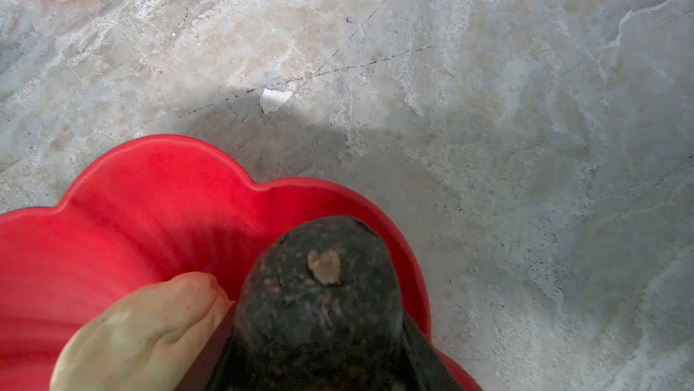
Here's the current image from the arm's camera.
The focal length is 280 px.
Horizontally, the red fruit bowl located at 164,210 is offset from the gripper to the left.
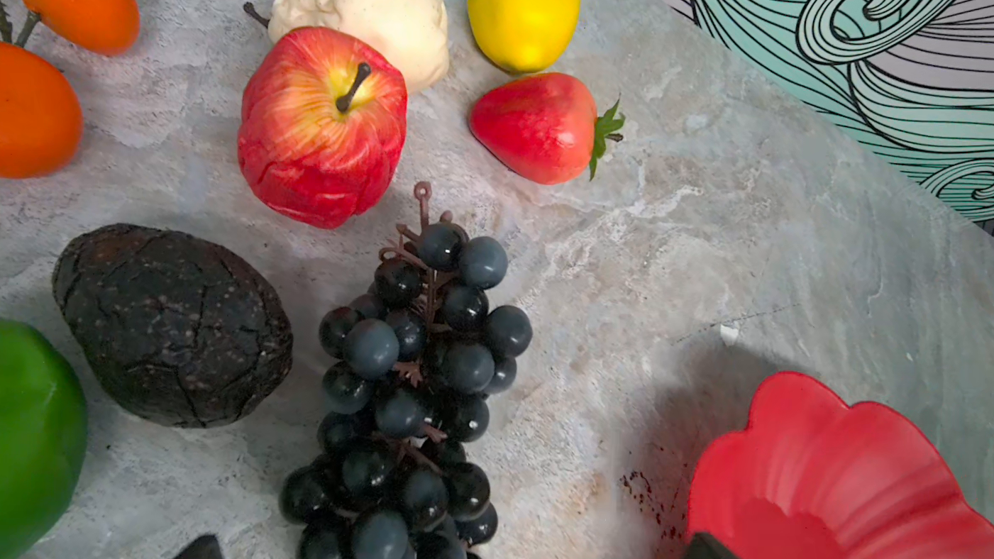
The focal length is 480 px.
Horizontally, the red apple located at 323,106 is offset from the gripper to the left.
